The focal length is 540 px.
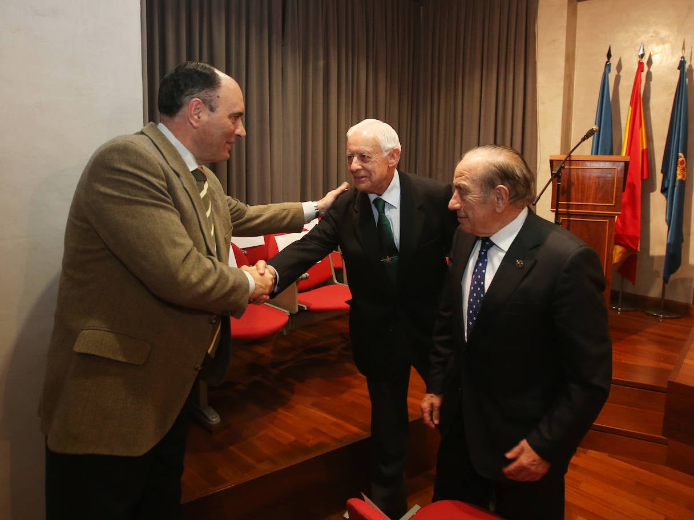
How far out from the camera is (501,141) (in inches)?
229

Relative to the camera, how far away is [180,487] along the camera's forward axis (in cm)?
176

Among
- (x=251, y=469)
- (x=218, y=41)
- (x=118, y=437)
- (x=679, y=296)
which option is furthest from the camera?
(x=679, y=296)

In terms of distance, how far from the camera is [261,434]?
2718mm

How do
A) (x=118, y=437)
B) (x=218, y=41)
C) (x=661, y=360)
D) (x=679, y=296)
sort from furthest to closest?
(x=679, y=296)
(x=218, y=41)
(x=661, y=360)
(x=118, y=437)

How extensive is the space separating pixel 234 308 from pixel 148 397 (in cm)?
34

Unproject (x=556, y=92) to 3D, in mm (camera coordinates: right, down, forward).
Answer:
(2094, -1675, 5410)

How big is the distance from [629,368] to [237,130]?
300 centimetres

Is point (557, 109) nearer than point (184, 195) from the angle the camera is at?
No

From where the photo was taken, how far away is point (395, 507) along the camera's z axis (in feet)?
7.14

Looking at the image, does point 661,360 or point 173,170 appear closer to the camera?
point 173,170

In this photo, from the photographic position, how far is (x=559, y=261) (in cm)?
139

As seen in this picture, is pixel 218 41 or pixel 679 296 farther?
pixel 679 296

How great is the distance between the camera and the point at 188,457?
8.19 feet

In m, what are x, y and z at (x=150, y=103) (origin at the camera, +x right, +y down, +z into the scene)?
(-1.48, -1.18, 3.99)

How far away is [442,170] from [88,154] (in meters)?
4.98

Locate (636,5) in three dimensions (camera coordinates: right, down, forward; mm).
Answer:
(2731, -2405, 5138)

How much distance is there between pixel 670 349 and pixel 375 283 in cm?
298

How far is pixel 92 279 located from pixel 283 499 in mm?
1408

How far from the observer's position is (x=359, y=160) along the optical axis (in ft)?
6.31

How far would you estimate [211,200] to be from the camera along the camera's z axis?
67.8 inches

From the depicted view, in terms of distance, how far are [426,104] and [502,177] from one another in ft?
17.0

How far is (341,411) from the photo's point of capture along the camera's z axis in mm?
2977
